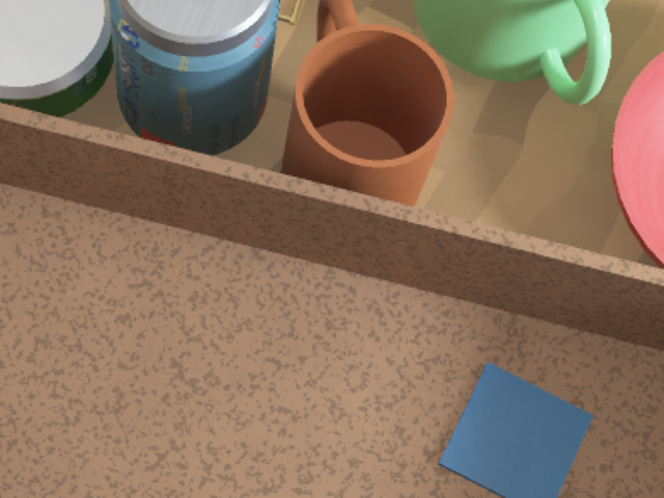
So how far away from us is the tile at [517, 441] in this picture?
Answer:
61.8 centimeters
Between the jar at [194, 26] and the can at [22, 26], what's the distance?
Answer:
11.6 centimeters
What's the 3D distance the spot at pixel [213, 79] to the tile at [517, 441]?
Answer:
20.5 centimeters
